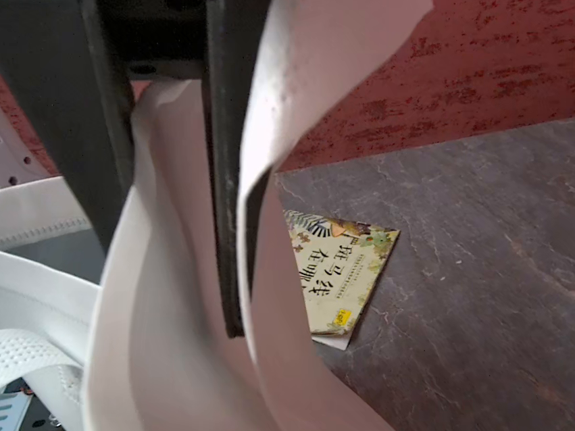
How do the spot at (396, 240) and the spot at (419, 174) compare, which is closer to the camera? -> spot at (396, 240)
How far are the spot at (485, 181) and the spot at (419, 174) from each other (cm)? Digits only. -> 8.4
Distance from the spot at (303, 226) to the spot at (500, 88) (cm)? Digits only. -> 37.2
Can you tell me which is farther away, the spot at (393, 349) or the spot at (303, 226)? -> spot at (303, 226)
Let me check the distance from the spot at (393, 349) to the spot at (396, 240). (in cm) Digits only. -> 14.4
